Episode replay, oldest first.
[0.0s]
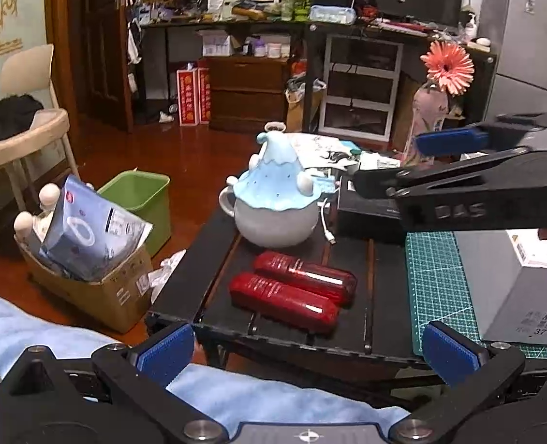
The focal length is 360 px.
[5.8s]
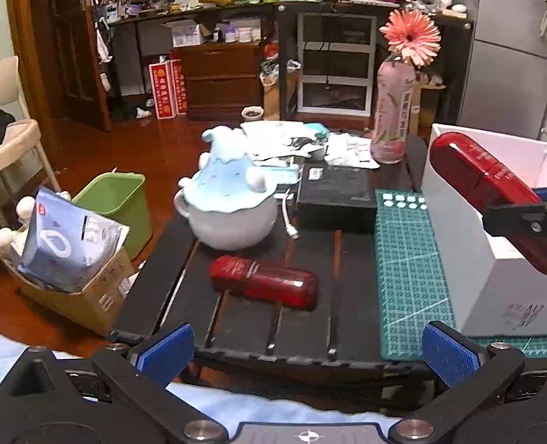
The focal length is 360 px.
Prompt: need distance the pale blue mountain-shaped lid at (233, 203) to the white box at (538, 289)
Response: 323 mm

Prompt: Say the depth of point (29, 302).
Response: 1016 mm

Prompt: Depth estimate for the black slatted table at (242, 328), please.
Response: 348 mm

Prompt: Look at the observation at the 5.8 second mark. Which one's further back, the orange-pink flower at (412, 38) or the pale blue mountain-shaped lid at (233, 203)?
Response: The orange-pink flower

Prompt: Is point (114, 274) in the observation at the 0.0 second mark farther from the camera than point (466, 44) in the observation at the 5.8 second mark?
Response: No

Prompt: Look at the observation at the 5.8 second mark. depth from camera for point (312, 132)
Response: 610 mm

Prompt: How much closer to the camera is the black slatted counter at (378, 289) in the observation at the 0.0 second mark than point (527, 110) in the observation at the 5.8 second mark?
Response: 1099 mm

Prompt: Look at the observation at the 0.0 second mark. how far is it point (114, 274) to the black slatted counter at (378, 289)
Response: 683 mm

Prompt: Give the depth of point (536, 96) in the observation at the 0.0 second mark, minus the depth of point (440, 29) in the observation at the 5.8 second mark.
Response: -381 mm

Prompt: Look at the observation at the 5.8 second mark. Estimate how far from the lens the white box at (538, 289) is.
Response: 261 mm

